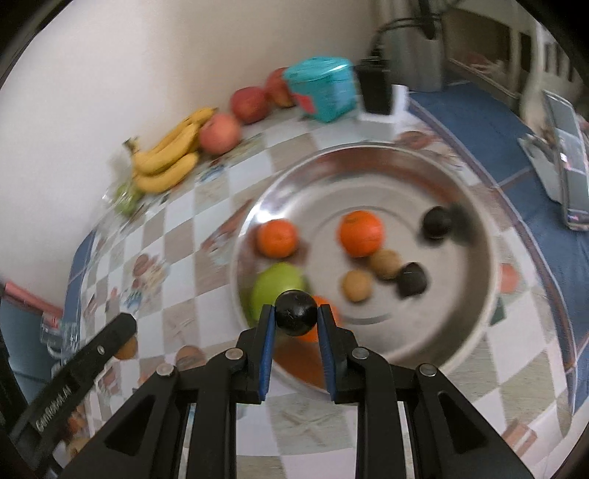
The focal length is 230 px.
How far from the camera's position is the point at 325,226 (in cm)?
22.2

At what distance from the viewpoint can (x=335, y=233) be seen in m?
0.215

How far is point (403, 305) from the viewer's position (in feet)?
0.544

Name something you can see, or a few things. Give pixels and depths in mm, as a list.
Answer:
- small black round fruit (296, 313): 114 mm
- bowl (368, 155): 209 mm
- green apple (274, 286): 179 mm

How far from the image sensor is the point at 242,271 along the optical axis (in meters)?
0.205

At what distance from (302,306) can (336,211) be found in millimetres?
134

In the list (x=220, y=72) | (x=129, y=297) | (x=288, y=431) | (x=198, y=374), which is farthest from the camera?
(x=220, y=72)

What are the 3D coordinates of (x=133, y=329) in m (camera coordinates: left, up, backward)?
(0.111, -0.053, -0.121)

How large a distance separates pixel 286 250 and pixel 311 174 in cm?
8.9

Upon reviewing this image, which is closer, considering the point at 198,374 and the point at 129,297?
the point at 198,374

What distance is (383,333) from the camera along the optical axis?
16.3 centimetres

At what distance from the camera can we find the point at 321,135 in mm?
283

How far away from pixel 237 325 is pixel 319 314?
12.8 centimetres

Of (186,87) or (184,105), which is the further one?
(184,105)

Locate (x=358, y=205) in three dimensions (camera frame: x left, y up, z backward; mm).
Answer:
(-65, 48, -218)

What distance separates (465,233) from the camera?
0.154 metres

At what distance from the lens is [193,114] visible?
33.4 centimetres

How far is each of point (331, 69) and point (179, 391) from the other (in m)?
0.338
